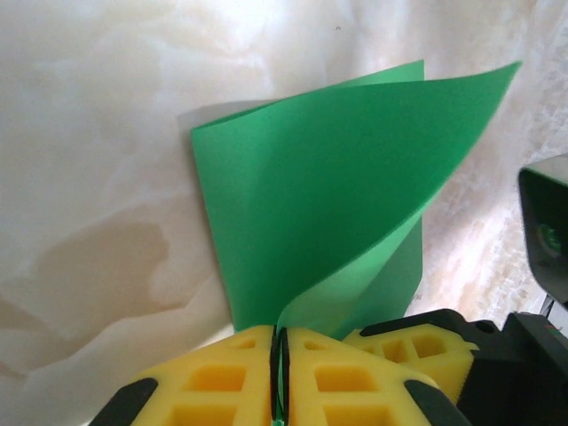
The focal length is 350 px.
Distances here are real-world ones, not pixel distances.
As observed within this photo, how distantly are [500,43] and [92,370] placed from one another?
0.657 feet

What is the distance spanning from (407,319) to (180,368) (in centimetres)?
9.6

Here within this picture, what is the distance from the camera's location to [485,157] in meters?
0.188

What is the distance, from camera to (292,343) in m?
0.078

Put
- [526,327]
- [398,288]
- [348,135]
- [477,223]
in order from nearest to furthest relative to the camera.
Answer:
[348,135], [526,327], [398,288], [477,223]

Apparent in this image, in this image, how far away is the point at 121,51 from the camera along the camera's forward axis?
62 millimetres

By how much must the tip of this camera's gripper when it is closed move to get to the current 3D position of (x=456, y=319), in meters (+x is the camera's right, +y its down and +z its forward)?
(0.065, 0.004, 0.034)

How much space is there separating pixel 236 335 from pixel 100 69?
6.2 cm

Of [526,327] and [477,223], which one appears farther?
[477,223]

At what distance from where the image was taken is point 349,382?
71mm

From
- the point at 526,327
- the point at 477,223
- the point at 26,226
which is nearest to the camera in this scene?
the point at 26,226

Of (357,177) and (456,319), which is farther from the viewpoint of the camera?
(456,319)

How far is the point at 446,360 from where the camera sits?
111 mm

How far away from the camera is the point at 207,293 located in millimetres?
92

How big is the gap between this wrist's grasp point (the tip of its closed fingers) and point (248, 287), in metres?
0.017

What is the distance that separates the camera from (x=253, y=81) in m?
0.081

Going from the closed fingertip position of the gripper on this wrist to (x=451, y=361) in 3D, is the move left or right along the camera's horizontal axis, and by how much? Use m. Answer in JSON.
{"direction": "right", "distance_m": 0.054}

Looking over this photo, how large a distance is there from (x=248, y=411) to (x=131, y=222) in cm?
4.3

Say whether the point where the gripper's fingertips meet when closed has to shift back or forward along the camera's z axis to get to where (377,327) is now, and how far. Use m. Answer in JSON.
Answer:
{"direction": "forward", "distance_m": 0.039}

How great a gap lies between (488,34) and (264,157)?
13.1 centimetres

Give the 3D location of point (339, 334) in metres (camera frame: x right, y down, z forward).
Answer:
(0.022, 0.043, 0.127)

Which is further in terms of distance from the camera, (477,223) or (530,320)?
(477,223)

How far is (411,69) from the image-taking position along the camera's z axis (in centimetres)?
11.9

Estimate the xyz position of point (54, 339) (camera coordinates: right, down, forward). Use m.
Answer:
(-0.045, 0.025, 0.070)

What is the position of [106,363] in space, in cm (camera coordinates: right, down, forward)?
(-3.9, 3.4, 7.9)

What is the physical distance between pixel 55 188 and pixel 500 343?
0.137 meters

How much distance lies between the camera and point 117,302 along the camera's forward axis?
0.077 metres
